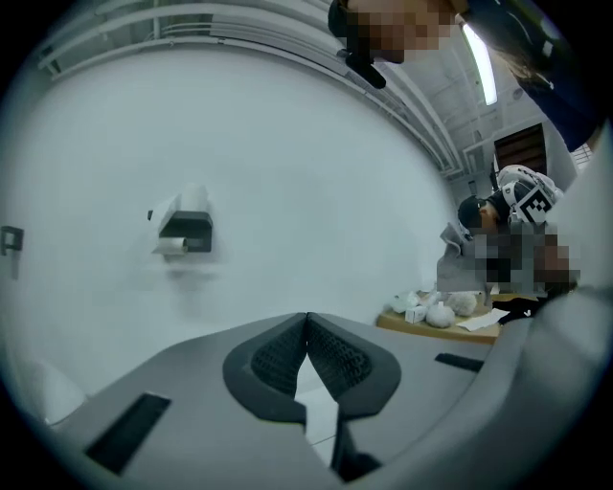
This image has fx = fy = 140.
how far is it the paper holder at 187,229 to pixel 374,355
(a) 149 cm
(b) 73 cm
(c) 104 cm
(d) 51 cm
d

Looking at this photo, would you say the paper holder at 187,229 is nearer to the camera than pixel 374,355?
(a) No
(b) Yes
a

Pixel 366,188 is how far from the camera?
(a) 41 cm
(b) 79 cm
b

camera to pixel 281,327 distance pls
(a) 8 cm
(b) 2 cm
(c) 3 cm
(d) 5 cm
a

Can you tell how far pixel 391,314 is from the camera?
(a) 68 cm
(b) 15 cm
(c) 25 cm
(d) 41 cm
a

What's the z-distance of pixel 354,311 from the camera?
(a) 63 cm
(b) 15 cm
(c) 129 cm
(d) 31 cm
a

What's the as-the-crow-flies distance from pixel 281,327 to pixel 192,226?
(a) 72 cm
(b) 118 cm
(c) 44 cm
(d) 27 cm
c

